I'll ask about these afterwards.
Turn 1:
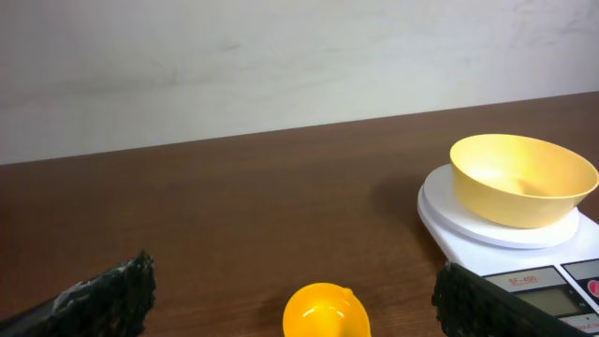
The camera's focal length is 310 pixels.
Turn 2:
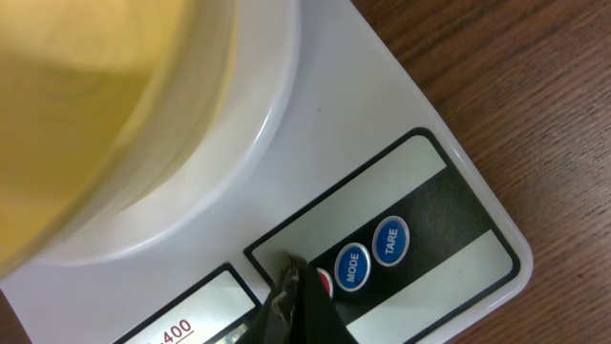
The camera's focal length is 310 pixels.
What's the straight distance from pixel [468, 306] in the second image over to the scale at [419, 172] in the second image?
About 4.5 centimetres

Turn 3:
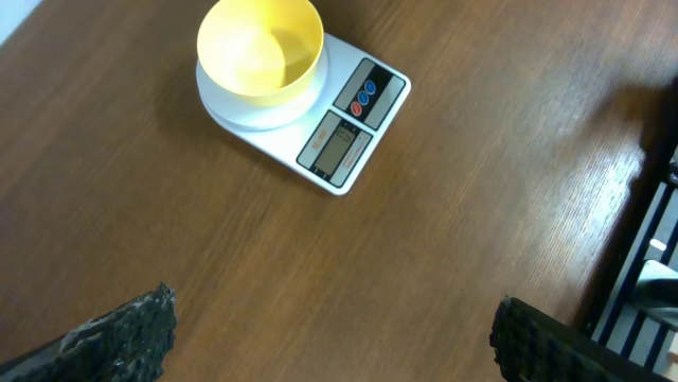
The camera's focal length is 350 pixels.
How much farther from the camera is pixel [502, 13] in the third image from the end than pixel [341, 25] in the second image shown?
45.6 centimetres

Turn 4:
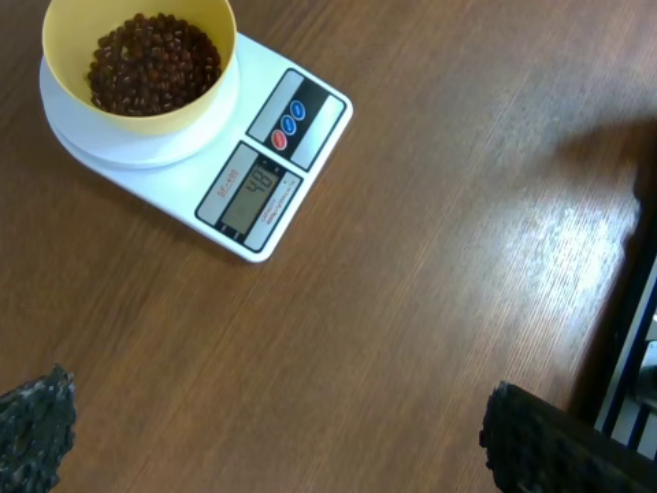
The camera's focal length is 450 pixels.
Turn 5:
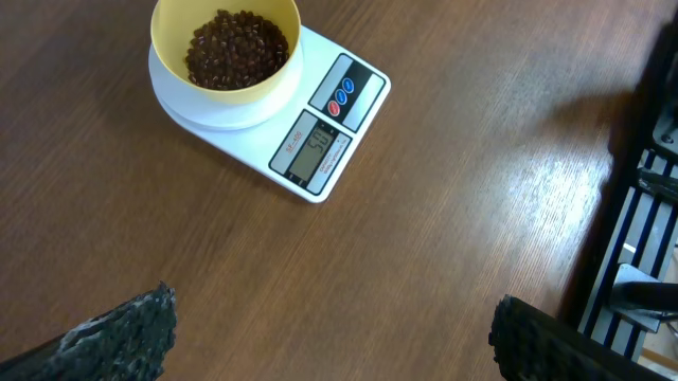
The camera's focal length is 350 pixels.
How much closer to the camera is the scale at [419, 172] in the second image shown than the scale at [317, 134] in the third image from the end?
26.7 centimetres

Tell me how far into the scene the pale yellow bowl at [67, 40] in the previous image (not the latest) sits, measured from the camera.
About 27.5 centimetres

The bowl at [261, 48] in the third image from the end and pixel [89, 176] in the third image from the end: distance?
About 24.4 centimetres

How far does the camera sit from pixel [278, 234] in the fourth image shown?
About 32.5 centimetres

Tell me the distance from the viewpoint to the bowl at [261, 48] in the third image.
About 36.5 centimetres

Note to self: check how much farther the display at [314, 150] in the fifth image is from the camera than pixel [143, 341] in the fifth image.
About 24.8 centimetres

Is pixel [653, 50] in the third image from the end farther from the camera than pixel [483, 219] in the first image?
Yes

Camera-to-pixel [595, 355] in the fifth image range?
About 6.4 centimetres

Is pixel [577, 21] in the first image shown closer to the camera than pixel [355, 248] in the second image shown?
No

